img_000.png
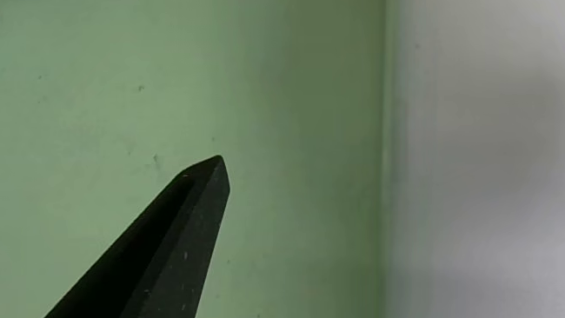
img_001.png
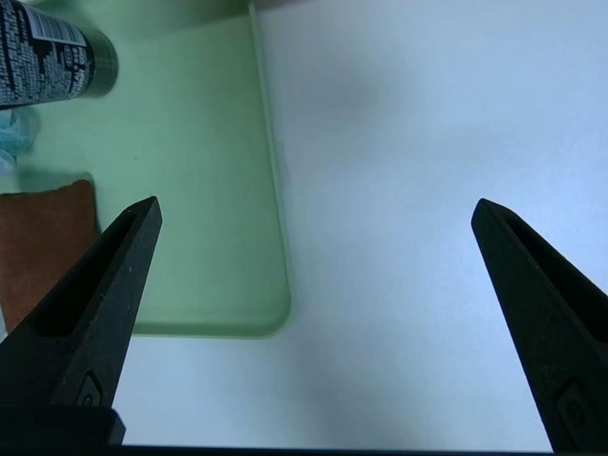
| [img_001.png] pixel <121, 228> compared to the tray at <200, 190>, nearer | pixel <121, 228> |
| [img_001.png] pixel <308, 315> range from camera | 12.2 inches |
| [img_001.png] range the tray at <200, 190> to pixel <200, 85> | 3.0 inches |
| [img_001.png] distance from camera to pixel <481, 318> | 11.1 inches |
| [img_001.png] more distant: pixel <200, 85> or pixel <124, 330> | pixel <200, 85> |
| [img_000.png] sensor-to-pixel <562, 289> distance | 7.8 inches |
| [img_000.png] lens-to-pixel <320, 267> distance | 9.3 inches |
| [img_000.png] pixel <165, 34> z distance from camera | 10.3 inches |
